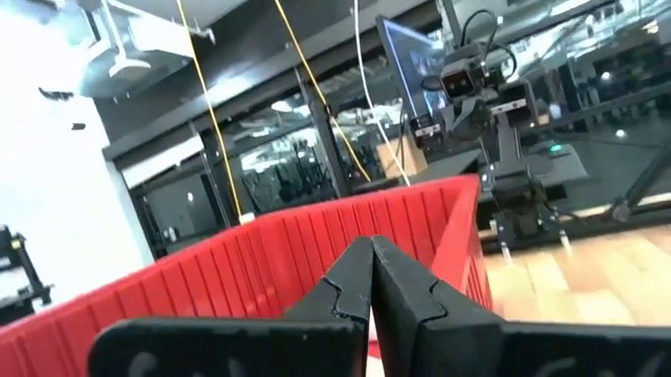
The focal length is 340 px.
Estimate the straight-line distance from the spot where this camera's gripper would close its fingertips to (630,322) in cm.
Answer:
46.6

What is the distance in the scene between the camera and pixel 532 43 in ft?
10.373

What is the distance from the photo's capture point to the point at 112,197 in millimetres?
4203

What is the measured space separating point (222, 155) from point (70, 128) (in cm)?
171.1

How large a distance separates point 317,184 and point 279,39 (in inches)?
61.91

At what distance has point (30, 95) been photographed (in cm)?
351.8

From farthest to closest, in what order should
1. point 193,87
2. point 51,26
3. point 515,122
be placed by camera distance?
1. point 193,87
2. point 51,26
3. point 515,122

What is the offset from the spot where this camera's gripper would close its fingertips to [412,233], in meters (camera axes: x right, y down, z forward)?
(0.119, 0.053, 0.482)

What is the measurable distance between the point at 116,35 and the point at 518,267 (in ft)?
11.244

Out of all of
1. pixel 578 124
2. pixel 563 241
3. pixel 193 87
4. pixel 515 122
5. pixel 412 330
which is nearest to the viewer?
pixel 412 330

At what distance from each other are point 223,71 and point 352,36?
147.6cm

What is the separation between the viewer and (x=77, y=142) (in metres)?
3.883

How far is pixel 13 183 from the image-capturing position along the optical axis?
3.283 metres

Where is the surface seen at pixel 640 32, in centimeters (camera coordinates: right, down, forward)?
(260.1, -137.1, 290.2)

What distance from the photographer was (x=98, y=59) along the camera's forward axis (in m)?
3.191

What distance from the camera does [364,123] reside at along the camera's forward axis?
348.5 cm

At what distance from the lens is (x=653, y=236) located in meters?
0.581

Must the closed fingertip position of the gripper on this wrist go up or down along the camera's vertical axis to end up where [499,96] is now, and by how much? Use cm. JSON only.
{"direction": "up", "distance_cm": 15.8}

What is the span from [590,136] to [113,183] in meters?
5.297

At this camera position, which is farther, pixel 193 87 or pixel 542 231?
pixel 193 87

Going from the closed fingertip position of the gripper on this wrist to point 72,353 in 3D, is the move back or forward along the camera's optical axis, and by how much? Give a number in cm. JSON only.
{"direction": "forward", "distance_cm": 25.9}

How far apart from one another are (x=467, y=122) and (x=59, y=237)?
444.3 centimetres

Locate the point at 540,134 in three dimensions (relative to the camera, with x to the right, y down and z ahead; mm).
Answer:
(1945, -552, 3242)

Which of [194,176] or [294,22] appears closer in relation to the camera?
[294,22]

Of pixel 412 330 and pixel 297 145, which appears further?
pixel 297 145

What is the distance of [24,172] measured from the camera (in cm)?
337.8

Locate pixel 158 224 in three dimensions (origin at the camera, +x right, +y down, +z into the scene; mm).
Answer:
(-2472, 452, 4655)
